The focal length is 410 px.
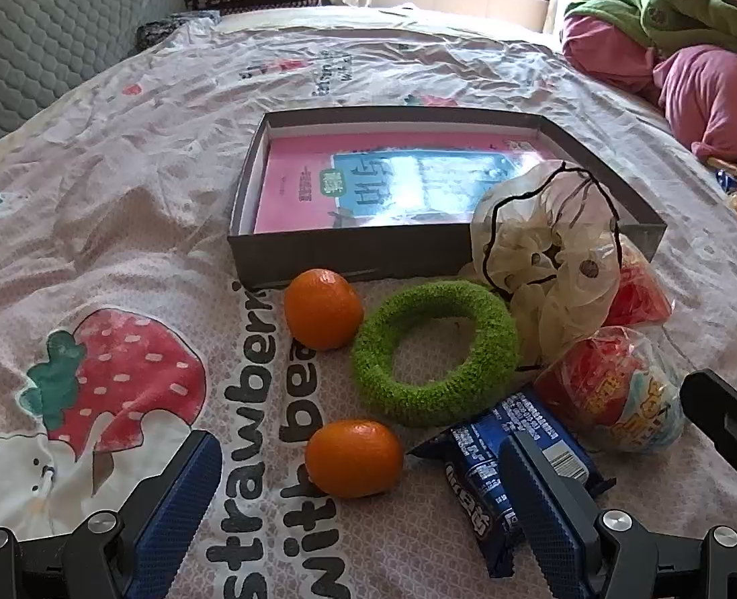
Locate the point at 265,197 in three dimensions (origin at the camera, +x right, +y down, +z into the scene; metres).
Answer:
(-0.079, -0.079, 0.307)

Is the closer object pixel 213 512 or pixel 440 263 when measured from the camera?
pixel 213 512

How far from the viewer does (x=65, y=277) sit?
9.60 inches

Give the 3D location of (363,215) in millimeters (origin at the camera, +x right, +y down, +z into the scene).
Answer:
(-3, -59, 290)

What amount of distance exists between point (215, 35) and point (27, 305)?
90.7 cm

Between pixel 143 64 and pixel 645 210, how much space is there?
0.853 metres

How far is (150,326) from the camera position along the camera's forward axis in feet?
0.644

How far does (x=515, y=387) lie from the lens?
18.3cm

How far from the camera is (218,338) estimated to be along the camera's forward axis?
202 mm

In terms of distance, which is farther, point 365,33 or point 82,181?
point 365,33

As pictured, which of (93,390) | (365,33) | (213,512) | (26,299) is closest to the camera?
(213,512)

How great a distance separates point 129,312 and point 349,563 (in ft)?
0.566

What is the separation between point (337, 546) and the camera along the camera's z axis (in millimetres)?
137

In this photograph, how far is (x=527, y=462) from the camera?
95mm

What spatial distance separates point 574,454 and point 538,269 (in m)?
0.087

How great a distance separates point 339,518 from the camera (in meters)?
0.147

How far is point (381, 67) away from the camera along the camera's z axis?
1.975ft

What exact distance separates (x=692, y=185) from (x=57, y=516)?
25.96 inches

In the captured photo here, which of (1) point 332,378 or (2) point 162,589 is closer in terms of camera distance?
(2) point 162,589

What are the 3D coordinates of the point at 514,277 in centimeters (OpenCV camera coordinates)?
(7.1, -1.1, 19.3)

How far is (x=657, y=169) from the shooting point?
42.4 centimetres

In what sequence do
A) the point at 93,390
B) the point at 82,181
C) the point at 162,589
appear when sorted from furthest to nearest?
1. the point at 82,181
2. the point at 93,390
3. the point at 162,589

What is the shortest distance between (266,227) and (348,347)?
12.0 centimetres
